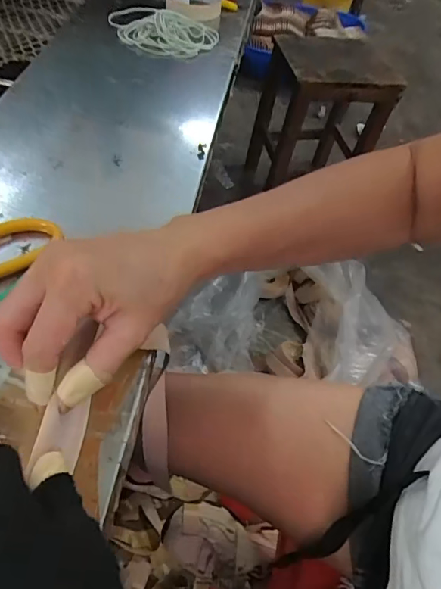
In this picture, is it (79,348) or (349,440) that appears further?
(349,440)

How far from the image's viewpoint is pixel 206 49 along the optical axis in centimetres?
57.4

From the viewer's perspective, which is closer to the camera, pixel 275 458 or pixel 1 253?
pixel 1 253

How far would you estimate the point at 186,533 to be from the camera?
25.20 inches

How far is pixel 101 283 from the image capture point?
0.23 metres

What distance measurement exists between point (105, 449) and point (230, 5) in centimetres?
66.6

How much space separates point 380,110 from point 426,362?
736 mm

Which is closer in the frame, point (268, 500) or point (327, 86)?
point (268, 500)

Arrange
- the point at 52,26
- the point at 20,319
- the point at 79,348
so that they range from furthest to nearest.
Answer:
the point at 52,26 > the point at 79,348 > the point at 20,319

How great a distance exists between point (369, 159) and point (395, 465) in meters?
0.26

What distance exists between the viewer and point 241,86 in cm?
172.3

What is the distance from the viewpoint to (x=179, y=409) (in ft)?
1.44

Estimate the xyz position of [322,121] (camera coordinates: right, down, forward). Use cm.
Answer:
(41.2, -69.8, 176.9)

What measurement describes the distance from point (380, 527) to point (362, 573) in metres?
0.04

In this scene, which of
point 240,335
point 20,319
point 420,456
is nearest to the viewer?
point 20,319

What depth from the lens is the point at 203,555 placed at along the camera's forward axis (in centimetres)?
63.7

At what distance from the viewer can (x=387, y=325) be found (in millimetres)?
1123

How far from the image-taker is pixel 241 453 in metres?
0.42

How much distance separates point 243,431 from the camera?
424 millimetres

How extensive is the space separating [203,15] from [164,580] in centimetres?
95.5

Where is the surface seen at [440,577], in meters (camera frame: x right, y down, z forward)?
(0.130, 0.168, 0.260)

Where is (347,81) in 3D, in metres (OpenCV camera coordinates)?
(0.327, -0.548, 1.129)
